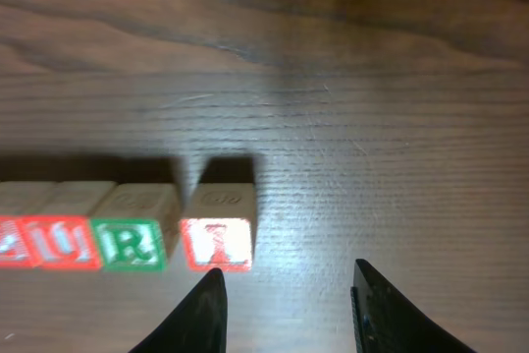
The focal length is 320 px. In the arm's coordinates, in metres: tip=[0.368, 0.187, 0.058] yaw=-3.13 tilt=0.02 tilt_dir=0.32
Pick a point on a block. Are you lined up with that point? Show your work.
Block: pixel (136, 215)
Where the gripper would land: (283, 184)
Offset right in the picture ~ -0.063 m
Offset up in the picture ~ -0.003 m
Picture right, in the arm's axes = (cos(yaw), sin(yaw)) = (cos(-3.13), sin(-3.13)) = (-1.000, -0.012)
Picture up, in the arm's axes = (-sin(yaw), cos(yaw)) = (0.012, -1.000)
Move = offset right * picture right + offset up * picture up = -0.063 * (-1.000, -0.012) + (-0.003) * (0.012, -1.000) = (0.063, 0.004) m
New position = tip + move = (0.368, 0.187) + (0.063, 0.004) = (0.431, 0.191) m
Distance to move = sqrt(0.063**2 + 0.004**2) = 0.063 m
Lined up (within 0.02 m)? 0.063 >= 0.02, so no
